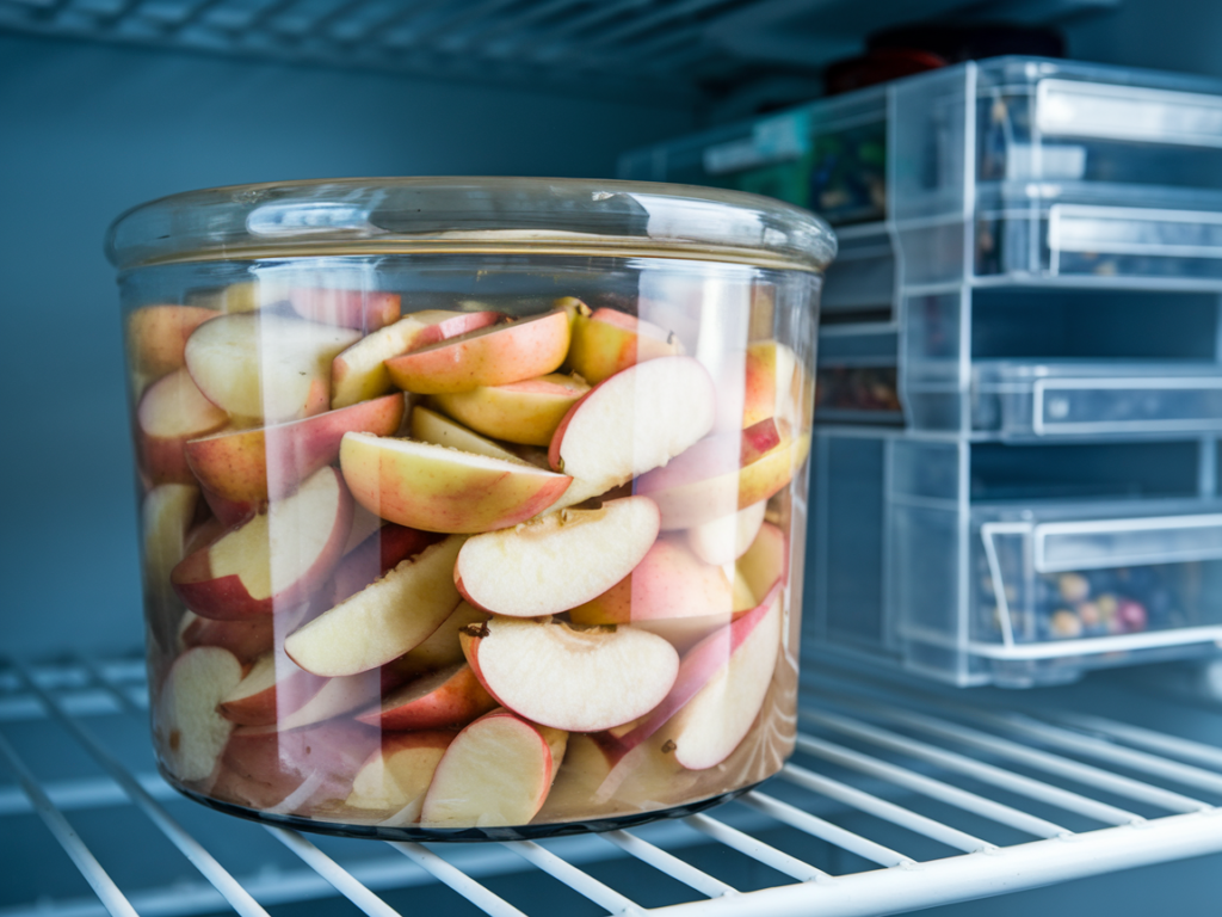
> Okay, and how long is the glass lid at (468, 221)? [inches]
9 in.
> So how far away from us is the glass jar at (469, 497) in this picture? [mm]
543 mm.
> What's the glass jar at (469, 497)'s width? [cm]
20 cm.
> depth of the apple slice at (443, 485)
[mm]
541 mm.
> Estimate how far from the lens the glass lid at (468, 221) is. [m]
0.56 m.
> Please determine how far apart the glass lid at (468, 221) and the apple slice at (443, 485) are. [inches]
3 in.
